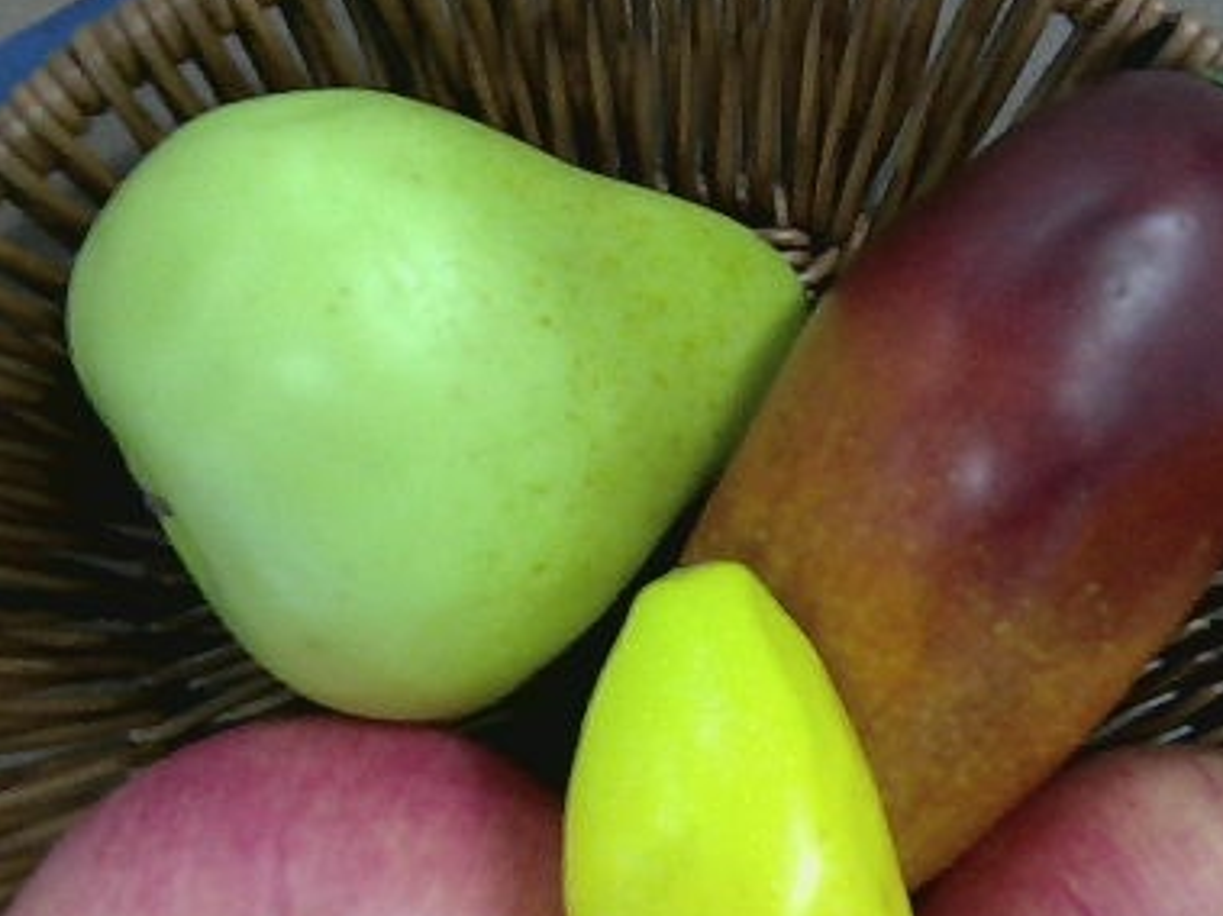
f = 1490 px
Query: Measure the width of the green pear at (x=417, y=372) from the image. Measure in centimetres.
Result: ~7.3 cm
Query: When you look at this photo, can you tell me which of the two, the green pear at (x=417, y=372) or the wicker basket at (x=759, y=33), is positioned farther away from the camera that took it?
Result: the wicker basket
